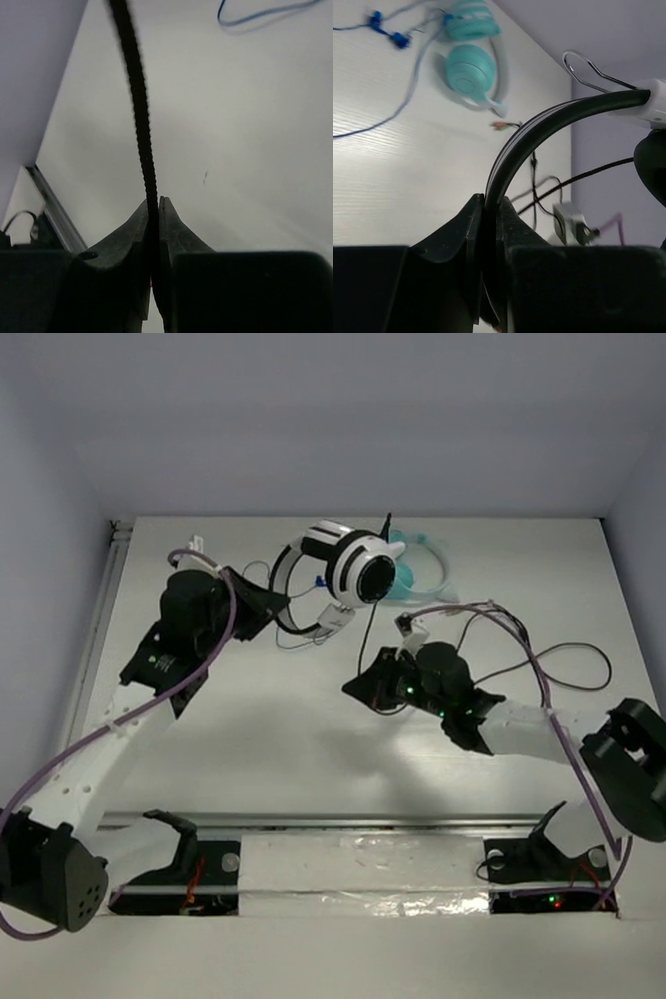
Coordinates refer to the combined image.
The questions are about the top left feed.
1. Tell me the distance from the viewpoint to the spot at x=261, y=184. [centimetres] Just the number.
22.0
2. Tell me the distance from the viewpoint to the spot at x=292, y=58. [centimetres] Just the number.
21.5
3. Tell me the distance from the viewpoint to the spot at x=26, y=204. [centimetres] Just the number.
58.9
4. Tell me the distance from the viewpoint to the spot at x=256, y=131. [centimetres] Just the number.
22.9
5. Tell me the distance from the viewpoint to the spot at x=285, y=142. [centimetres] Just the number.
20.9
6. Tell me the distance from the viewpoint to the spot at x=261, y=205. [centimetres] Just the number.
21.7
